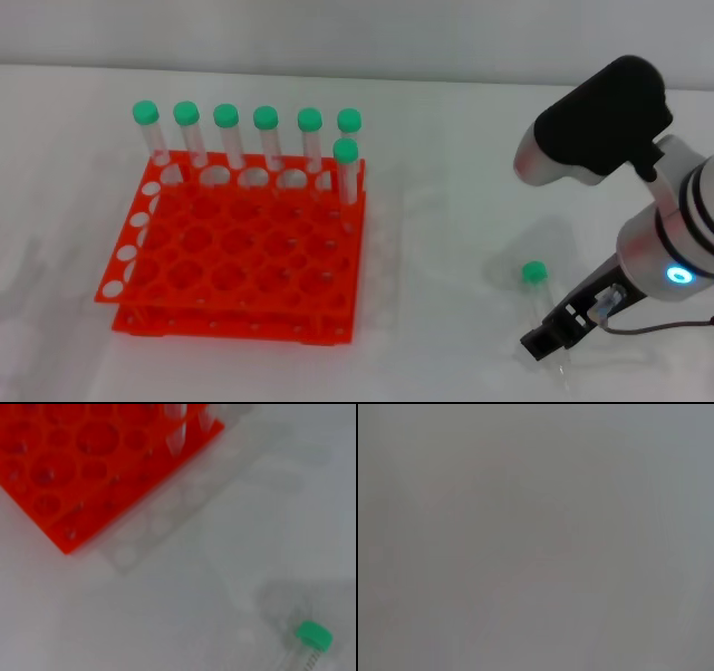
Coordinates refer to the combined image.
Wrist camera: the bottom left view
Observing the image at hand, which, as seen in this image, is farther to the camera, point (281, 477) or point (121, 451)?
point (281, 477)

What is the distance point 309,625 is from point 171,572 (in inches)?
4.06

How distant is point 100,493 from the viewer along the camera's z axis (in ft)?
0.88

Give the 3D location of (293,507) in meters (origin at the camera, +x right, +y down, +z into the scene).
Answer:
(0.092, -0.026, 0.281)

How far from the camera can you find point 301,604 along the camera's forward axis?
0.25 meters

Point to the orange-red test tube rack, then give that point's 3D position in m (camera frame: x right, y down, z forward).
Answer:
(67, 470), at (-0.078, -0.046, 0.231)

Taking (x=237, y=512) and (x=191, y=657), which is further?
(x=237, y=512)

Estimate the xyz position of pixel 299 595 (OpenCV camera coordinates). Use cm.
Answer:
(8.7, 4.2, 25.1)

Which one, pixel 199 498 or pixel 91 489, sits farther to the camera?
pixel 199 498

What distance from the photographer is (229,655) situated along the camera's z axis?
0.760ft

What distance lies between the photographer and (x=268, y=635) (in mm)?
238

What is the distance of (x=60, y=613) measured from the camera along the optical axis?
239 mm

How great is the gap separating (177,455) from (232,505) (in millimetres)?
63

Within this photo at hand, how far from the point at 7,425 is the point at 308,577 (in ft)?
0.82

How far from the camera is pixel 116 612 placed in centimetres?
24.1

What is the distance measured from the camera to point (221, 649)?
0.765ft

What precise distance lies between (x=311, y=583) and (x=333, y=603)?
0.02 metres

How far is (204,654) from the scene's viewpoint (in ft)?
0.76
